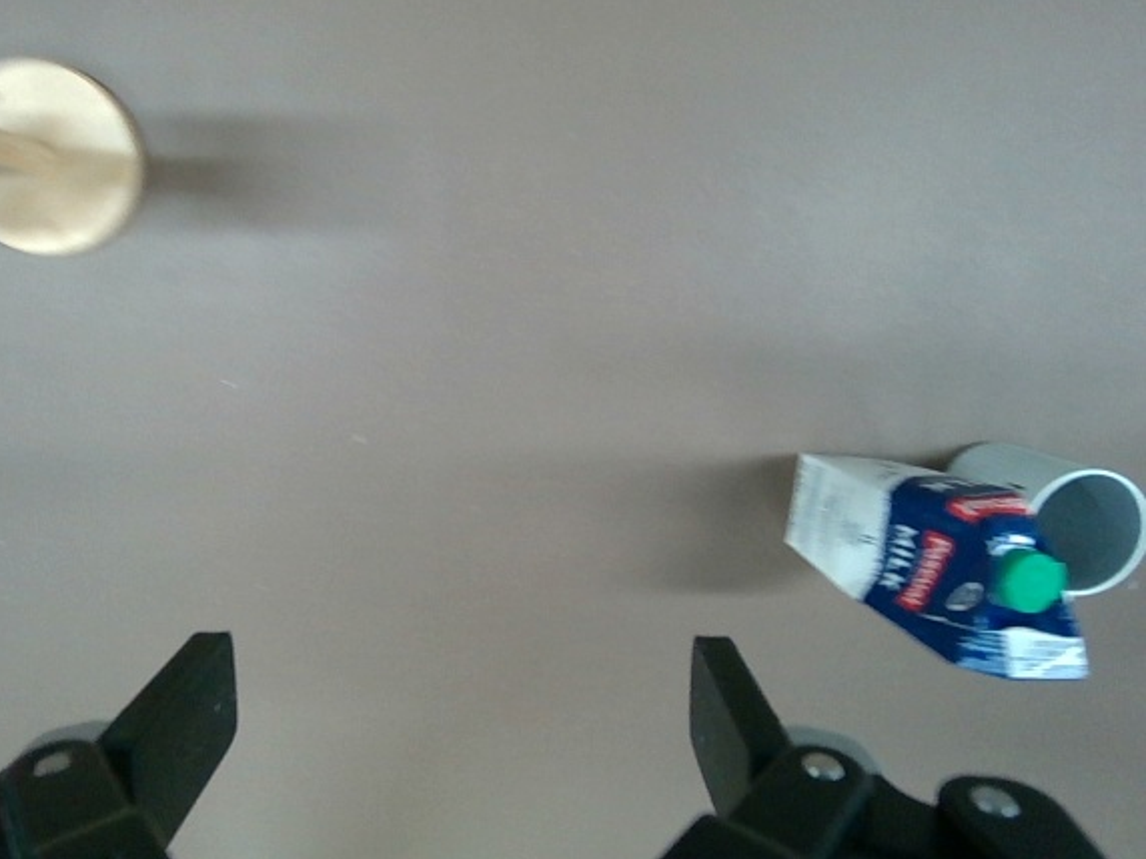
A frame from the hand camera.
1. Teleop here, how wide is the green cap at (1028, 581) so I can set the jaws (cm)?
The green cap at (1028, 581) is roughly 3.5 centimeters across.
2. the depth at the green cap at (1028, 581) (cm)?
The distance from the camera to the green cap at (1028, 581) comes out to 38.2 centimeters.
